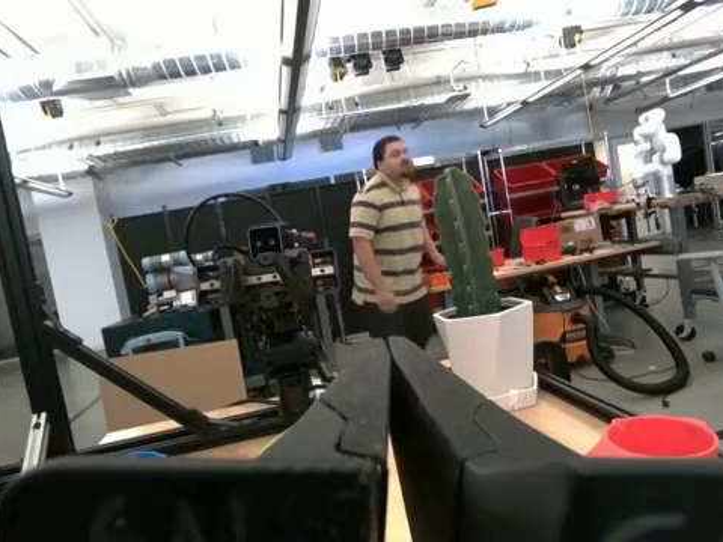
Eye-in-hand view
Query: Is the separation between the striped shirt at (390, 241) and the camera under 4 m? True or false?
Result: true
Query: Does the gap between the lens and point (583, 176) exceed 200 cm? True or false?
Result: true
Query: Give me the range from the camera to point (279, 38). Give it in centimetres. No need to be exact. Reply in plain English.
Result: Measured from the camera, point (279, 38) is 345 cm away.
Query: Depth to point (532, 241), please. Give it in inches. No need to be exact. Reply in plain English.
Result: In camera coordinates, point (532, 241) has a depth of 142 in.
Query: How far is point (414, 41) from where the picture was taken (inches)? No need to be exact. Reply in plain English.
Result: In this image, the depth of point (414, 41) is roughly 144 in.
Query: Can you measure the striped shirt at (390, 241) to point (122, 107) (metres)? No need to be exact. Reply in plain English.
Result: Measured in 3D, the distance from the striped shirt at (390, 241) to point (122, 107) is 2.83 m.
